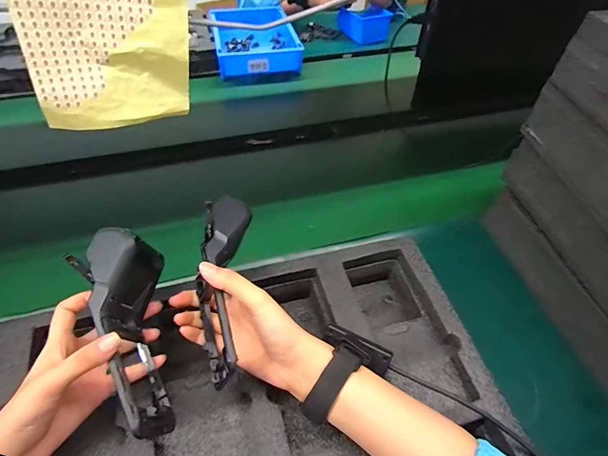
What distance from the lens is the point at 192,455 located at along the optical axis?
37.0 cm

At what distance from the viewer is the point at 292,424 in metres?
0.39

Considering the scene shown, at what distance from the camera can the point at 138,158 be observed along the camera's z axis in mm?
775

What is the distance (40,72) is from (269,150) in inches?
21.08

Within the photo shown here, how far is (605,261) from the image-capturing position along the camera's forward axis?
443 millimetres

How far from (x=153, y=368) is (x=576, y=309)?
1.649 feet

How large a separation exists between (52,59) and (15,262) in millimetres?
417

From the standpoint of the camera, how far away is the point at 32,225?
27.52 inches

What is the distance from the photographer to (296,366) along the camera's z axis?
13.71 inches

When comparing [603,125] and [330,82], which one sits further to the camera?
[330,82]

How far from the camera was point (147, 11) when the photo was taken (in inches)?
12.30

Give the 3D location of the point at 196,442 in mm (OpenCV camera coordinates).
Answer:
(-103, 206, 376)

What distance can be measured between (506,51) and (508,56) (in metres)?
0.01

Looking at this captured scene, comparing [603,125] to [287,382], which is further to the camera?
[603,125]

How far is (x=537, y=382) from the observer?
19.03 inches

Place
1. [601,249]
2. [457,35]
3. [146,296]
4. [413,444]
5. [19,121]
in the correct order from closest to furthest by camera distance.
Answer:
[413,444], [146,296], [601,249], [457,35], [19,121]

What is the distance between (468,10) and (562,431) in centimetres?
68.6

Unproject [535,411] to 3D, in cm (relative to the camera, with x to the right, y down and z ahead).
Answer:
(27.0, 21.5, 45.7)

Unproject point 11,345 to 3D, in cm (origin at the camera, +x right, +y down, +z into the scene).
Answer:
(-30.1, 12.1, 40.5)

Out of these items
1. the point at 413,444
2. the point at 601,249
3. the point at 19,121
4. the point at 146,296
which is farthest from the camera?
the point at 19,121

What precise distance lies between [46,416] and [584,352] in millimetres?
581

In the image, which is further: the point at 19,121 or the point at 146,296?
the point at 19,121

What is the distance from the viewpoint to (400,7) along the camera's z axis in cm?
121.8
